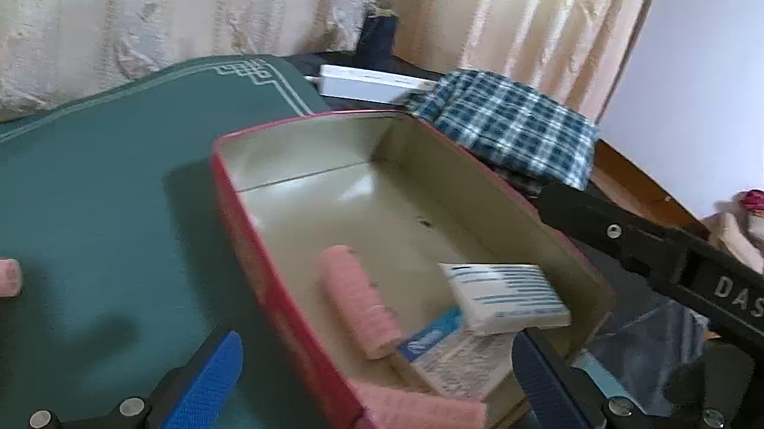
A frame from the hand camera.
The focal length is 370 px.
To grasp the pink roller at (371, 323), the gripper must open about 2 cm.
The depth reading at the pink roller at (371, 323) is 19 cm.
